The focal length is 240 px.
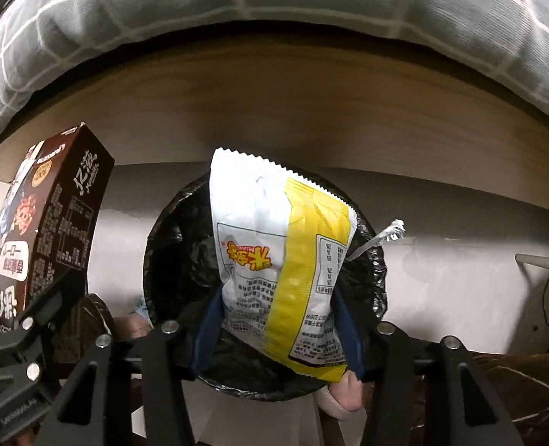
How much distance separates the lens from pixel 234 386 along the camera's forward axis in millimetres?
232

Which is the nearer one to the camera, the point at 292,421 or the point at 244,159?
the point at 244,159

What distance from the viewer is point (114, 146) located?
0.213 metres

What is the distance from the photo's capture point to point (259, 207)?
0.093 m

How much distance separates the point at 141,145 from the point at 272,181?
0.650ft

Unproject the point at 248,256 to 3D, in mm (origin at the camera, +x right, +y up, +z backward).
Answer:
(-10, -13, -92)

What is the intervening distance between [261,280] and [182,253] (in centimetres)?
22.3

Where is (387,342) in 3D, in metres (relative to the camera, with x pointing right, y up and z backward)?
(0.038, -0.040, -0.065)

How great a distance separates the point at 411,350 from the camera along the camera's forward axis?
0.194 feet

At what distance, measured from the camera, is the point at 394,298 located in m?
0.459

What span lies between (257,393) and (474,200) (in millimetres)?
645

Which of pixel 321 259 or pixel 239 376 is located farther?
pixel 239 376

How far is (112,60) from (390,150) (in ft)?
0.732

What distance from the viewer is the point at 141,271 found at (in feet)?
1.739

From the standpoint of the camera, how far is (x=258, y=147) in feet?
0.697

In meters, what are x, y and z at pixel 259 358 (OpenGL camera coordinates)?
(-0.022, -0.187, -0.287)

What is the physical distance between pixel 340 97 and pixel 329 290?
0.357ft

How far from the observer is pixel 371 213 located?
482 mm

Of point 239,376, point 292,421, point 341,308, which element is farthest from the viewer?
point 292,421

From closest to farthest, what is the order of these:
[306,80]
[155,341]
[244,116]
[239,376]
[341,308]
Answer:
1. [155,341]
2. [341,308]
3. [306,80]
4. [244,116]
5. [239,376]

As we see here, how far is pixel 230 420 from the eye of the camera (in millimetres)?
450

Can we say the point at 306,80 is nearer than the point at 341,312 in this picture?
No
